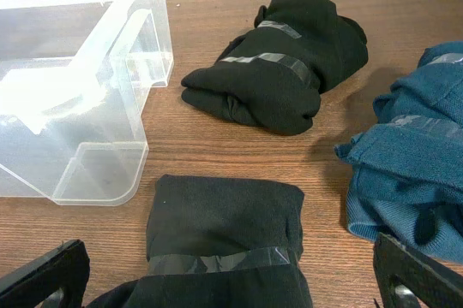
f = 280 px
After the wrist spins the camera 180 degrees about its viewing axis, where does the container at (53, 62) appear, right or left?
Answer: Right.
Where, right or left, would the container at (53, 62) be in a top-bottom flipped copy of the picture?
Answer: Left.
